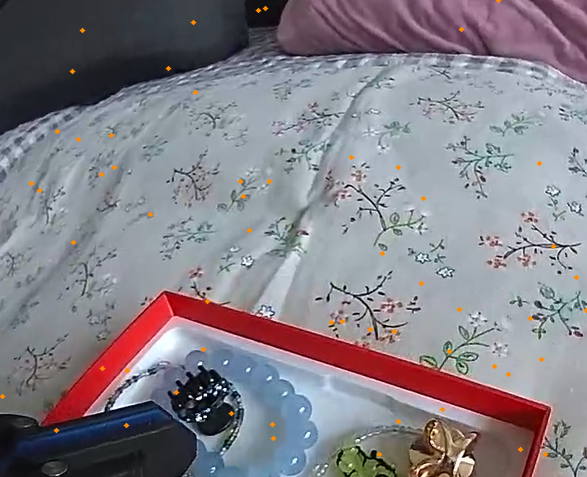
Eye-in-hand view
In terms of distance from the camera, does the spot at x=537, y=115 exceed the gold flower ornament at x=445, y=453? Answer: yep
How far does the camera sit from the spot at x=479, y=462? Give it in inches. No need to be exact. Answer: around 6 inches
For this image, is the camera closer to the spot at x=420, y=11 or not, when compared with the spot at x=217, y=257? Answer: nope
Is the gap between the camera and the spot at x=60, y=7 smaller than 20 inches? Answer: nope
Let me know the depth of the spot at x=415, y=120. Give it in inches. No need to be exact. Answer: around 14 inches
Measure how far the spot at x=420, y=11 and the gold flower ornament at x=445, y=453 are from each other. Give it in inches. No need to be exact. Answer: around 20 inches
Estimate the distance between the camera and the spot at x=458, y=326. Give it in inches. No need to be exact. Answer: around 9 inches
